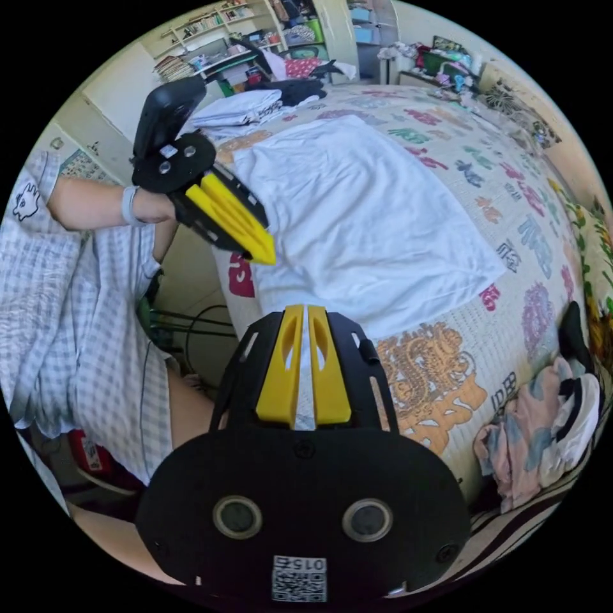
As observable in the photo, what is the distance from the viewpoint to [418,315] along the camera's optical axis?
0.623ft

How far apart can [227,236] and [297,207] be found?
6.50 inches

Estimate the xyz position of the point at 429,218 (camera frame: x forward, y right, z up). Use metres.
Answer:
(0.209, 0.185, 0.134)

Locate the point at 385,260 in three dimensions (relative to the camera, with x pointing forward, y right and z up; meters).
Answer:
(0.209, 0.102, 0.061)

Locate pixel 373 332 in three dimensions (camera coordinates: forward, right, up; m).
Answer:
(0.198, 0.079, -0.027)

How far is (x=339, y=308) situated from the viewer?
21.0 cm

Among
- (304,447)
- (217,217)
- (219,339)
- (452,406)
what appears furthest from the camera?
(219,339)

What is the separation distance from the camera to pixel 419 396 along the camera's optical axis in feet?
0.556

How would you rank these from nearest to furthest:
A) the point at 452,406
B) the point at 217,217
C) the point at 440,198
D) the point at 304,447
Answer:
1. the point at 304,447
2. the point at 217,217
3. the point at 452,406
4. the point at 440,198

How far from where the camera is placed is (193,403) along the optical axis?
0.675 ft

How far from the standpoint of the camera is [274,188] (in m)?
0.271

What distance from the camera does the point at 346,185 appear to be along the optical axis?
0.244 meters

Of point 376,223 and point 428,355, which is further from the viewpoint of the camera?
point 376,223

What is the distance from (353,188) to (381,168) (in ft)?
0.261

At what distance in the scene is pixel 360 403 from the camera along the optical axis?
0.061 m

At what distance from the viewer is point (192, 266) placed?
86.1 cm

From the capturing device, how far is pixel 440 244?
0.656 feet

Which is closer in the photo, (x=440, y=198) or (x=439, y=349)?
(x=439, y=349)

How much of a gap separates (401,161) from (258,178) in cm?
27.4

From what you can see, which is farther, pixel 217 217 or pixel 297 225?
pixel 297 225

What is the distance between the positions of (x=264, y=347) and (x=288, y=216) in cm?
23.2

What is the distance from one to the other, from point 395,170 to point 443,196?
0.309 feet

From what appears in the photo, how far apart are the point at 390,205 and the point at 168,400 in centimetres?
41.2
